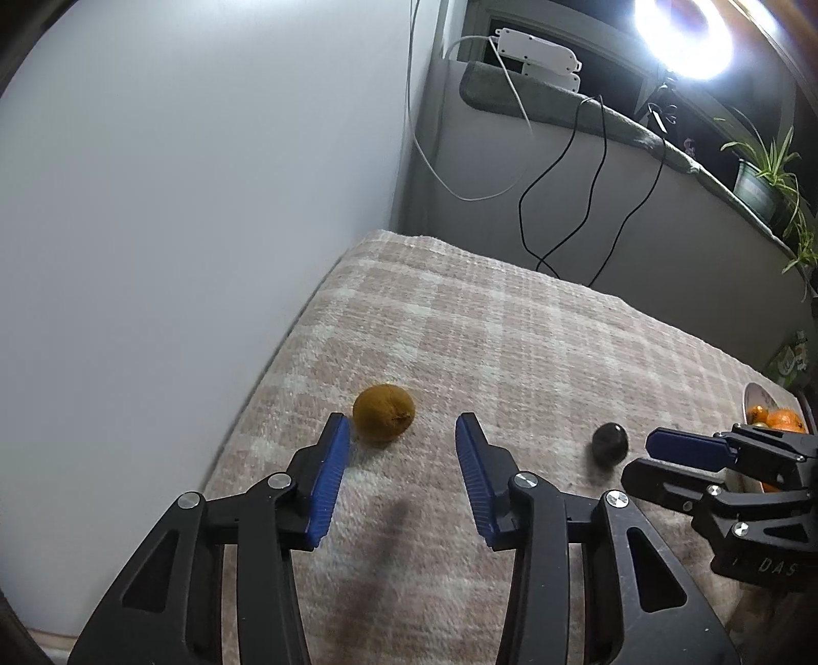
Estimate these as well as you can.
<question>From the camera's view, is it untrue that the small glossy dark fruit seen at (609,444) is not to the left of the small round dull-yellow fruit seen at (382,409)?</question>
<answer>no</answer>
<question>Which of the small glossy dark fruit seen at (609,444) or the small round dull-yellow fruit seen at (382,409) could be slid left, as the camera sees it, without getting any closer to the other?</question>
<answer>the small round dull-yellow fruit</answer>
